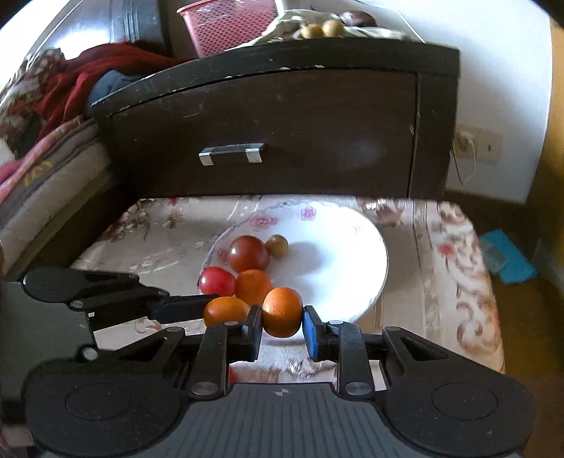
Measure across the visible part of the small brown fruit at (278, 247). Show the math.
Real span ~ 2.4 cm
Edges: (271, 236), (283, 255)
Span in pixels = sqrt((283 - 271)**2 + (255 - 236)**2) = 22 px
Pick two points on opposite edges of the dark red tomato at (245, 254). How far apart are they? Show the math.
Real span ~ 4.2 cm
Edges: (226, 258), (266, 250)
Span in pixels = sqrt((266 - 226)**2 + (258 - 250)**2) = 41 px
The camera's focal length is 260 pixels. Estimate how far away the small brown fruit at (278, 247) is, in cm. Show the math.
Distance = focal length * real span / span in pixels = 260 * 2.4 / 22 = 28.4 cm
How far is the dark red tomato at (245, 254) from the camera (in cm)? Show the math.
Distance = focal length * real span / span in pixels = 260 * 4.2 / 41 = 26.6 cm
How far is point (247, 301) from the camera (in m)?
0.234
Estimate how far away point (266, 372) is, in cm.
20.5
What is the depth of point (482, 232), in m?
0.655
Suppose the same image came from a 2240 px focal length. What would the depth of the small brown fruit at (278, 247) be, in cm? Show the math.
Distance = focal length * real span / span in pixels = 2240 * 2.4 / 22 = 244.4 cm
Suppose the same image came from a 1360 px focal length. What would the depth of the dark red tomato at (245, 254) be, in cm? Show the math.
Distance = focal length * real span / span in pixels = 1360 * 4.2 / 41 = 139.3 cm
